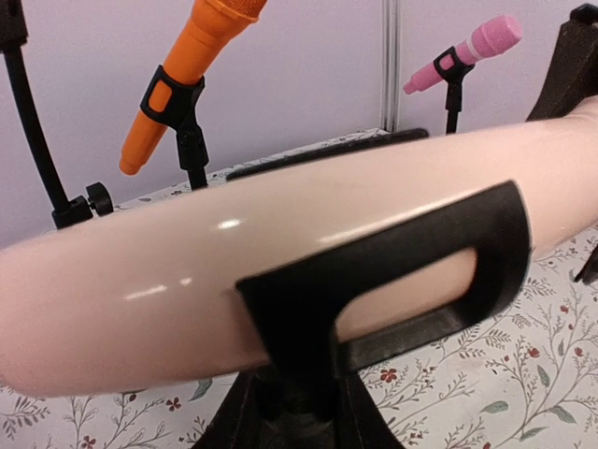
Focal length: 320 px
Q1. moving the gripper 20 centimeters forward: do the fingertips end up past the clip stand at pixel 453,75? Answer yes or no.
A1. No

Q2. How far should the bright pink microphone at pixel 495,36 move left/right, up/down and forward/back, in the camera's frame, to reach where the clip stand at pixel 453,75 is? Measure in cm. A rough figure will do.
A2. Left: 2 centimeters, down: 2 centimeters and forward: 9 centimeters

